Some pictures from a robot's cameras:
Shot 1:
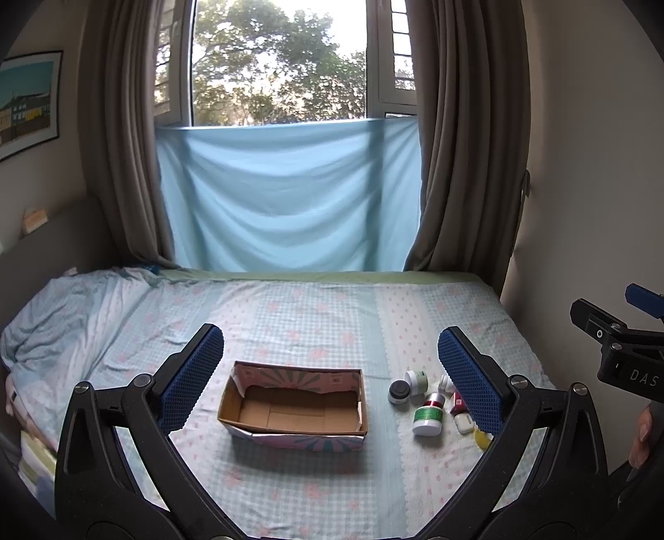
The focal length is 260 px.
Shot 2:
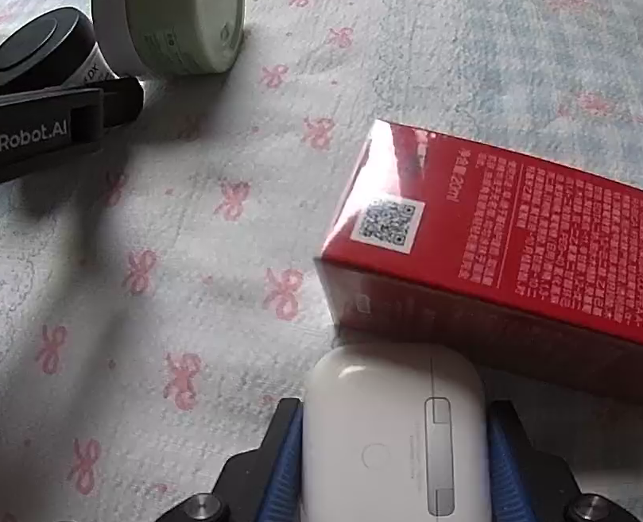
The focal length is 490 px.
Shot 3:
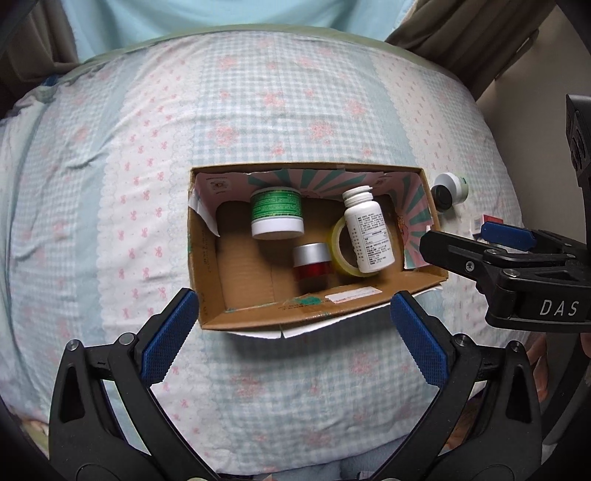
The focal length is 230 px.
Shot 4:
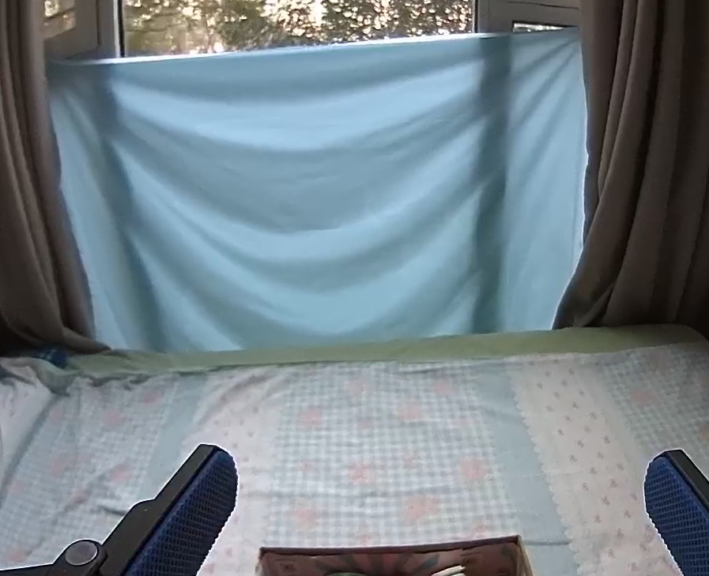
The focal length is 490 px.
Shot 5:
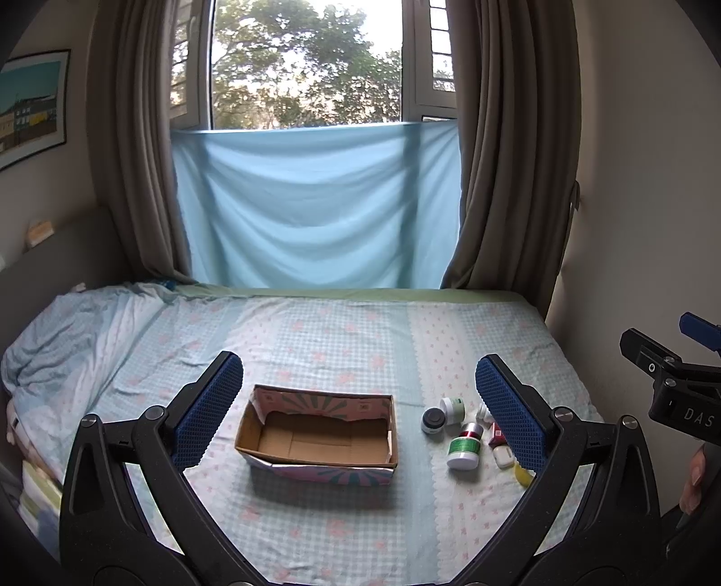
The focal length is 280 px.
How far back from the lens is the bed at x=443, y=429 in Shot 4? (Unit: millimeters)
Around 784 mm

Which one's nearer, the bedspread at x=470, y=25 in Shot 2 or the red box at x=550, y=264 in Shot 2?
The red box

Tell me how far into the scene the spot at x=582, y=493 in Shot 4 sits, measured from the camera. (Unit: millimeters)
Around 622 mm

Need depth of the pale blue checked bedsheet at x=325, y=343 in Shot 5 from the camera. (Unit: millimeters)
Around 821 mm

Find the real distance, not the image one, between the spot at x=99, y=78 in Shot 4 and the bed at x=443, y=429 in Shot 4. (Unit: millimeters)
Around 1094 mm

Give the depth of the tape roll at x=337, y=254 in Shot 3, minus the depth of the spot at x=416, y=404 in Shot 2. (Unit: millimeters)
198 mm

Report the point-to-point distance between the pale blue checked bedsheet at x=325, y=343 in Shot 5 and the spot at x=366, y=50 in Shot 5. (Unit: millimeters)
Around 1116 mm

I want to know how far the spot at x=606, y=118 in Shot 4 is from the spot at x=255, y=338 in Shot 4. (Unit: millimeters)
Around 995 mm

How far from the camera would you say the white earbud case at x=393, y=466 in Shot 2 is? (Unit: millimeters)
Around 97 mm

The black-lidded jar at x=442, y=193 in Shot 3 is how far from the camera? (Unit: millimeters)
Around 361 mm

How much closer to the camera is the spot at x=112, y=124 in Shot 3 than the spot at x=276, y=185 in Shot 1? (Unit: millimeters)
804 mm

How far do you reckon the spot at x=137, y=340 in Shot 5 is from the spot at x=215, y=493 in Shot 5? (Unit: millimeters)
Around 666 mm

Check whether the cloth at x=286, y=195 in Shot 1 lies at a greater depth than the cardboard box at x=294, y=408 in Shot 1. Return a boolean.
True

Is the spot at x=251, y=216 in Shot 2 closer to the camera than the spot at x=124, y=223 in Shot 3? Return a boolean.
True

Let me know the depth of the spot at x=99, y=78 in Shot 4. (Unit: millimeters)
Around 989 mm

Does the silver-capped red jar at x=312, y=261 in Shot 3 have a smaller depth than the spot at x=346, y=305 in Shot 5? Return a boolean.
True

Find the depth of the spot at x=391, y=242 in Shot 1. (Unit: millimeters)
Around 1239 mm

